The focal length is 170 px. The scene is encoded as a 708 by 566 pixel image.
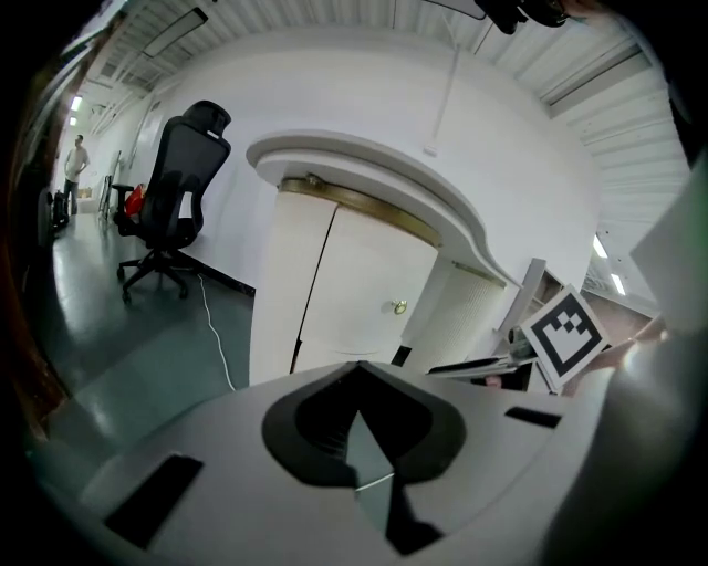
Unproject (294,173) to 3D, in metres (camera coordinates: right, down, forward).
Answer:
(-0.084, -0.153, 0.201)

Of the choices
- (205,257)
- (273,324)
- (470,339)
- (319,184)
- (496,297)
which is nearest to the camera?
(319,184)

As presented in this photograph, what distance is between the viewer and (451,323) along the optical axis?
2.333 feet

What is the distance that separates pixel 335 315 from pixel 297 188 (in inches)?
8.09

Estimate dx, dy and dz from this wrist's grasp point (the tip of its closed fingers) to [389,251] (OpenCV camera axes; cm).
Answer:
(4.1, -9.7, 11.8)

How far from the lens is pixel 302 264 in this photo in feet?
0.779

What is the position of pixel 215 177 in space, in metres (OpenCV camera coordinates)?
(-1.023, -0.774, 0.887)

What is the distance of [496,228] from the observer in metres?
0.835

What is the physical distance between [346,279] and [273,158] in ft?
0.610

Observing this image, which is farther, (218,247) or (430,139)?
(218,247)

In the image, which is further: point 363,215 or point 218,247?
point 218,247

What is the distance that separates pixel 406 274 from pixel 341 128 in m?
1.049

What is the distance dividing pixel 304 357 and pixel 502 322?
1367 mm

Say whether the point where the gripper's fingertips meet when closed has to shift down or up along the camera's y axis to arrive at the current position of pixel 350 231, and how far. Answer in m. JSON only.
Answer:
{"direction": "up", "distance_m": 0.121}

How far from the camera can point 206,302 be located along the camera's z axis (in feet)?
2.788

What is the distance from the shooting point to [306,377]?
8.4cm

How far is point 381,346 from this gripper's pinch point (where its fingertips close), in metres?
0.209

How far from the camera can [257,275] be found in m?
1.039

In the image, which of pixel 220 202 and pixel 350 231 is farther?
pixel 220 202

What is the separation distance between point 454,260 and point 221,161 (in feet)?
4.801

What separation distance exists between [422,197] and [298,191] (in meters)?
0.178

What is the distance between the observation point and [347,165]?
14.3 centimetres

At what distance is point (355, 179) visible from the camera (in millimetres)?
164

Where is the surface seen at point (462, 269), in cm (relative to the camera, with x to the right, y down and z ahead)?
(50.4, -6.3, 69.8)

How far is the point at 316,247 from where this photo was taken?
22.7 centimetres

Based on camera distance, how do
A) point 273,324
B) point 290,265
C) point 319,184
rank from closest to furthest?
1. point 319,184
2. point 290,265
3. point 273,324

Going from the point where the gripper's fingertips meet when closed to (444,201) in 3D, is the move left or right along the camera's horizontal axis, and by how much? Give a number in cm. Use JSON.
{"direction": "right", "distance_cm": 9.2}
